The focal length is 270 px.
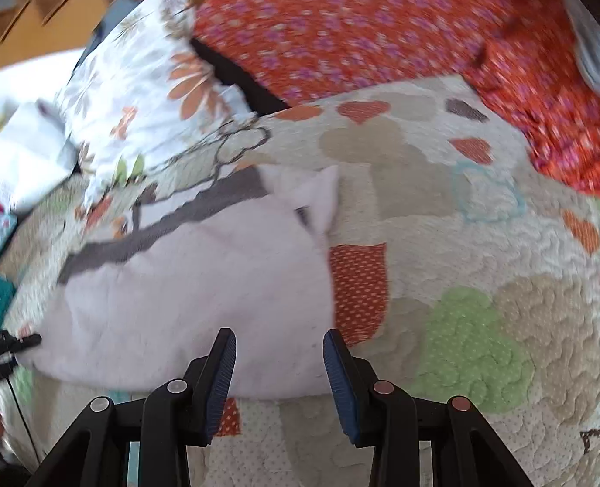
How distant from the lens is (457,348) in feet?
0.470

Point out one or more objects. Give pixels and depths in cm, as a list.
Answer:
- green heart [470, 349]: 14.0 cm

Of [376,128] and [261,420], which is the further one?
[376,128]

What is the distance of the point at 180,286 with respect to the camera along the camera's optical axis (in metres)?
0.214

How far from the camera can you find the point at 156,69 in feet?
1.196

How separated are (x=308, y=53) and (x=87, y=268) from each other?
524 mm

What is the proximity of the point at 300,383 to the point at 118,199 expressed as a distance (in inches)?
19.73

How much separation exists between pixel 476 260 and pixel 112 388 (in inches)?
12.81

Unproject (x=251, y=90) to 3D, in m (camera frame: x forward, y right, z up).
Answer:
(0.475, -0.092, 0.312)

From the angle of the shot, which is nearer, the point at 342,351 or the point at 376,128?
the point at 342,351

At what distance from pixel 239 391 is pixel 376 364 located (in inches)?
3.52

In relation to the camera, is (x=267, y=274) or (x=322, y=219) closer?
(x=267, y=274)

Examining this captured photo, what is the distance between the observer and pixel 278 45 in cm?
41.3

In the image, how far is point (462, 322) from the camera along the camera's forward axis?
0.155 metres

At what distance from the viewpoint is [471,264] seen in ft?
0.606

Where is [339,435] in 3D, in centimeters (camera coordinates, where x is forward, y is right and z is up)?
(12.6, 2.5, -11.0)

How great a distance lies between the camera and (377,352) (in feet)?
0.520

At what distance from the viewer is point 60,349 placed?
0.223 m
